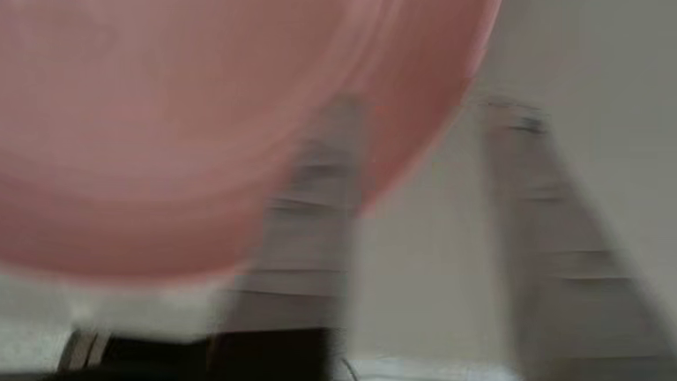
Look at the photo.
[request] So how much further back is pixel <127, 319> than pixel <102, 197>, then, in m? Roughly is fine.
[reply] 0.04
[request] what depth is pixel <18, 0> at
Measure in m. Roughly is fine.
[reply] 0.21
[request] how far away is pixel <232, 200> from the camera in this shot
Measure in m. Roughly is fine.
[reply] 0.21
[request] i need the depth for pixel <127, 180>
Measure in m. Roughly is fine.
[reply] 0.22
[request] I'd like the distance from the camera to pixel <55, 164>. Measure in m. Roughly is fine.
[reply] 0.22
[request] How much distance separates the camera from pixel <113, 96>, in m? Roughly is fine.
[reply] 0.22
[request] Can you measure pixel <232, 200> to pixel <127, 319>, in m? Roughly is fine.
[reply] 0.09
